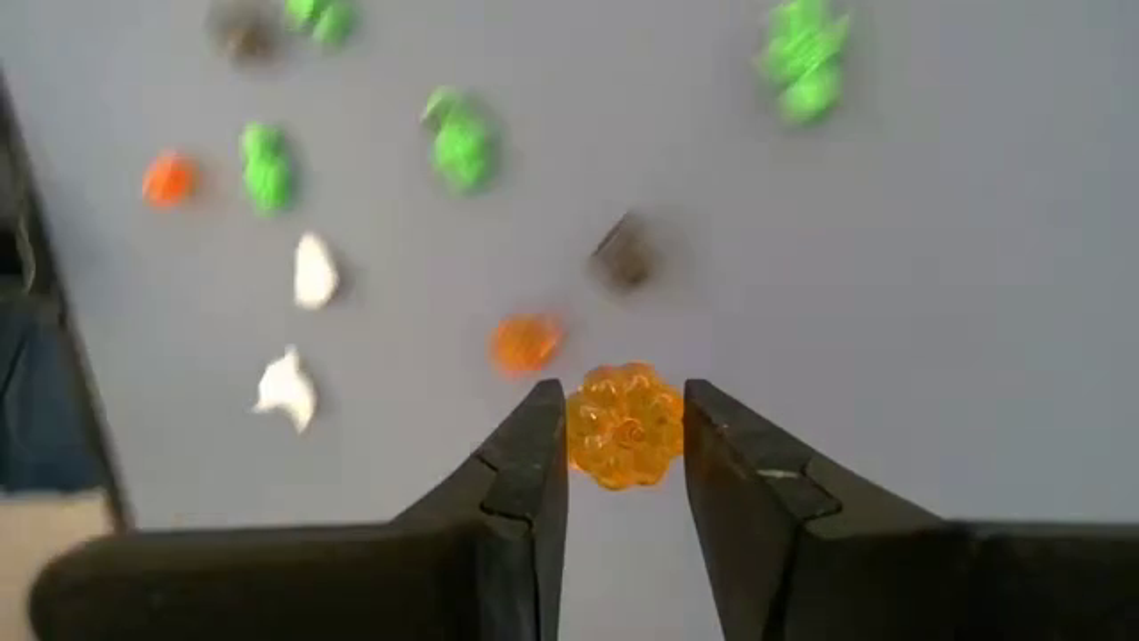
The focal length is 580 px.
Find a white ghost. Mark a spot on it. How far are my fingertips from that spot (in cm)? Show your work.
Where the fingertips would meet: at (618, 419), depth ≈ 10.9 cm
White ghost: at (287, 392), depth ≈ 26.9 cm
Forward = object depth - fingertip depth = 26.9 - 10.9 = 16.0 cm
Right of the fingertips ≈ -13.9 cm
Down from the fingertips ≈ 1.5 cm
Straight-line distance = √(forward² + right² + down²) = √(16.0² + (-13.9)² + 1.5²) = 21.2 cm
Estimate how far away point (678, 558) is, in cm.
21.5
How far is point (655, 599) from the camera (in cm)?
22.1
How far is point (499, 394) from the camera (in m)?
0.23
